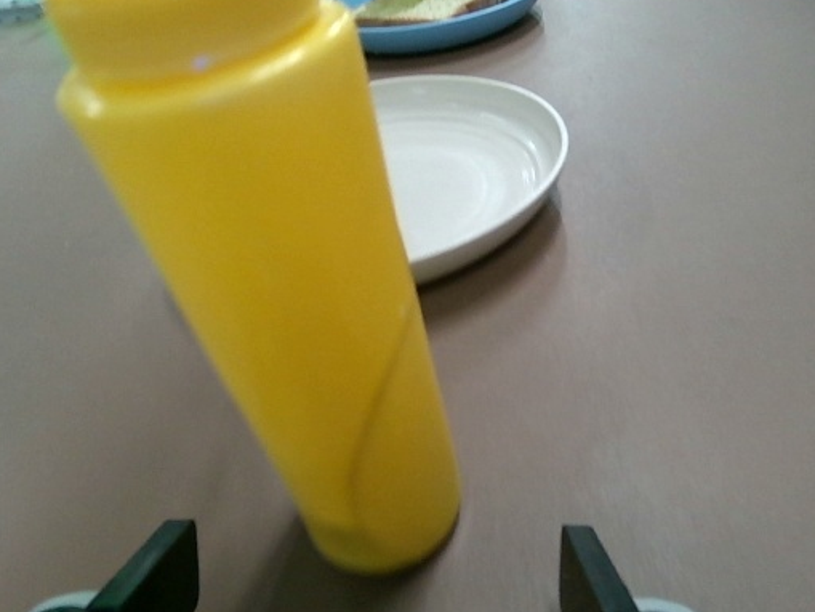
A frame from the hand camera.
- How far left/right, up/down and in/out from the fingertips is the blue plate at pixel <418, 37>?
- 0.009 m to the right; 0.230 m up; 0.332 m forward
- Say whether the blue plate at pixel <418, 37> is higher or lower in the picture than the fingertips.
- higher
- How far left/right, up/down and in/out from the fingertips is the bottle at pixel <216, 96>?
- 0.017 m to the left; 0.097 m up; 0.071 m back
